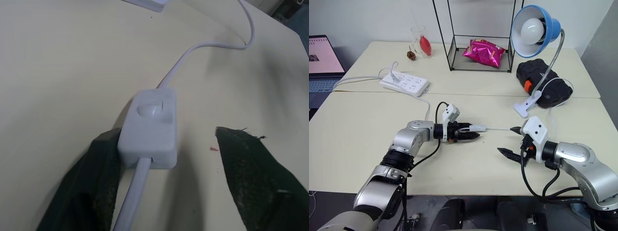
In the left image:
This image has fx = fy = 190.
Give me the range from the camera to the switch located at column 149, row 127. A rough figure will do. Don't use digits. nine centimetres
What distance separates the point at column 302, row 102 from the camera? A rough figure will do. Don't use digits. twenty-four centimetres
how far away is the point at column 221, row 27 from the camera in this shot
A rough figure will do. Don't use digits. twenty-nine centimetres
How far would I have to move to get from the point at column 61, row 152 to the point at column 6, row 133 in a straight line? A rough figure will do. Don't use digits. three centimetres
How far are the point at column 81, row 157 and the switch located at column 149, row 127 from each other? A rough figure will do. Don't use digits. four centimetres
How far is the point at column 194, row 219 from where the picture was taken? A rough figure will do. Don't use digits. ten centimetres
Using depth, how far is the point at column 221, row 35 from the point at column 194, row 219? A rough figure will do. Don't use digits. twenty-five centimetres
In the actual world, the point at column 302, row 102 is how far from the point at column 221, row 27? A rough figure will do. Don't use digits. fifteen centimetres
